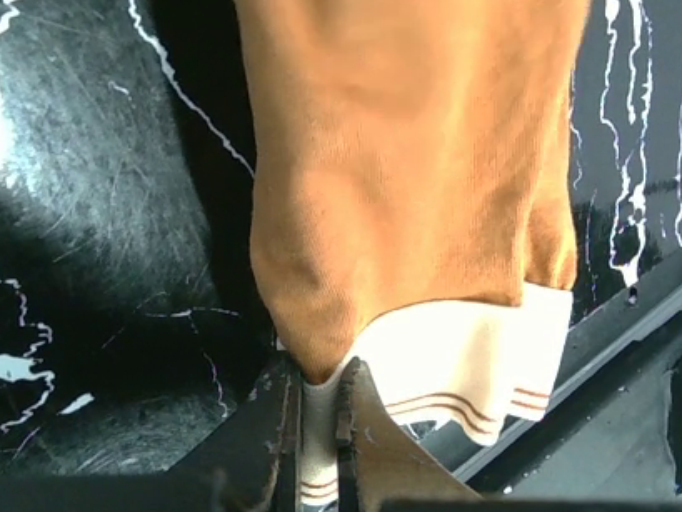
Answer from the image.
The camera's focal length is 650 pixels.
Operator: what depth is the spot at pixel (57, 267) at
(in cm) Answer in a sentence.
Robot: The spot at pixel (57, 267) is at a depth of 11.8 centimeters.
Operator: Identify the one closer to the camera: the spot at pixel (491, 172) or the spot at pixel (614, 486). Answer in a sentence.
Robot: Depth-wise, of the spot at pixel (491, 172) and the spot at pixel (614, 486), the nearer is the spot at pixel (491, 172).
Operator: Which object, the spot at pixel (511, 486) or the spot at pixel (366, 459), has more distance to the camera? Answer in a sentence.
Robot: For the spot at pixel (511, 486) versus the spot at pixel (366, 459), the deeper object is the spot at pixel (511, 486).
